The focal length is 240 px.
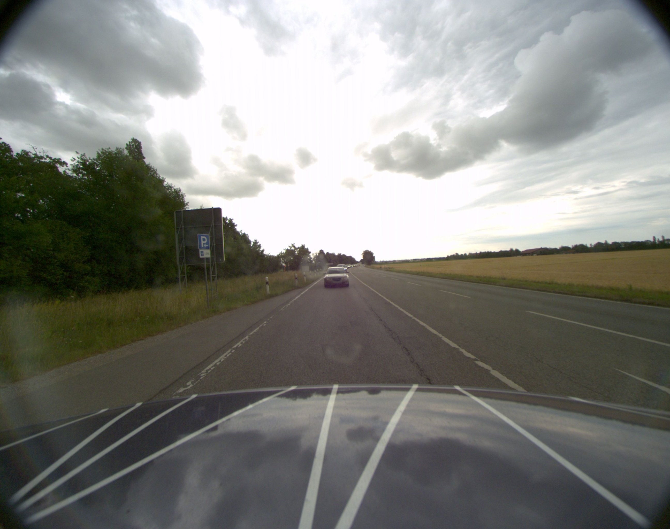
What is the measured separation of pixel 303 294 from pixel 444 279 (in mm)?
14184

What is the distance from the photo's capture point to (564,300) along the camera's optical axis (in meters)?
9.36

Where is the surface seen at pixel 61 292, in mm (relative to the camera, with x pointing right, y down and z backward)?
(-13079, 1221, -11184)

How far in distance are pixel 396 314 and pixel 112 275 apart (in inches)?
705

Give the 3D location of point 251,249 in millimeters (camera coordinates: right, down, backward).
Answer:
(-12637, -2663, -35096)

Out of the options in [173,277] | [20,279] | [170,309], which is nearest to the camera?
[170,309]

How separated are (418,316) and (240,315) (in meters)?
6.26

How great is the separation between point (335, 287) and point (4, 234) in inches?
636

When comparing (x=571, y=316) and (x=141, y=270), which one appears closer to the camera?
(x=571, y=316)

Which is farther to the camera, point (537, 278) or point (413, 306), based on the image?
point (537, 278)

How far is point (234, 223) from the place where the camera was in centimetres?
4758

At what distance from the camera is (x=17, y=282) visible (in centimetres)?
968

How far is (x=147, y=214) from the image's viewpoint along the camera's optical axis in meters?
15.1

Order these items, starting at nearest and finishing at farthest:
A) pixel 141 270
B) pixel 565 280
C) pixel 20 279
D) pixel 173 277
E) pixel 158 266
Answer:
1. pixel 20 279
2. pixel 565 280
3. pixel 141 270
4. pixel 158 266
5. pixel 173 277

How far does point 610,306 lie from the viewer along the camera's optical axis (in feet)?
25.9

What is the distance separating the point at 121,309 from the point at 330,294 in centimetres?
916

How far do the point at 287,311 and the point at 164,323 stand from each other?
3933 millimetres

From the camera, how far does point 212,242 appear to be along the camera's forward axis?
1220 centimetres

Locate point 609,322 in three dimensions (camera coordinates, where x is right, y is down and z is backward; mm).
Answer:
(6956, 1417, -5996)

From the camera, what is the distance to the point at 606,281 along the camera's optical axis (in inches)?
555

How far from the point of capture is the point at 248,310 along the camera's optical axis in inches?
386

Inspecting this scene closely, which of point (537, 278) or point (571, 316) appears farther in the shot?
point (537, 278)

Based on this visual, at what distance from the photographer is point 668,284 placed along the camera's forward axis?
480 inches
